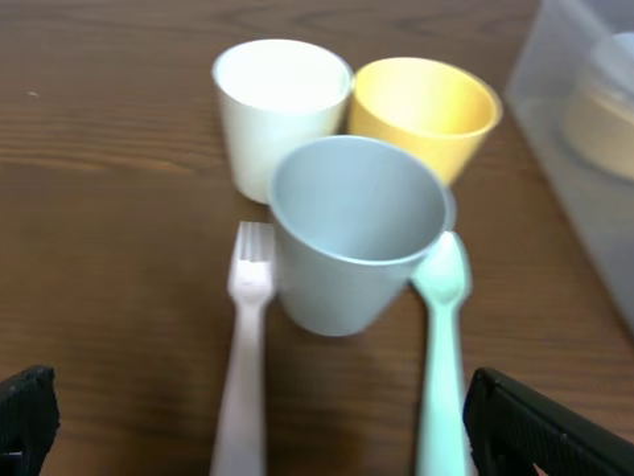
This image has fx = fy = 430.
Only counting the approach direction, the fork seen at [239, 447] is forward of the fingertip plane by 2.4 inches.
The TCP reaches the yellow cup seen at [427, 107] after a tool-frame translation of 4.2 inches right, 1.1 inches up and 8.0 inches forward.
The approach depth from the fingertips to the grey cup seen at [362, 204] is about 5.4 inches.
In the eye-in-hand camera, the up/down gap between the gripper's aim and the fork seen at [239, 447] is 3.8 inches down.
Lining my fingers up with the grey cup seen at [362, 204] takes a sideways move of 2.2 inches right.
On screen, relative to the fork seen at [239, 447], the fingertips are higher.
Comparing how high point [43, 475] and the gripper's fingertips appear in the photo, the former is lower.
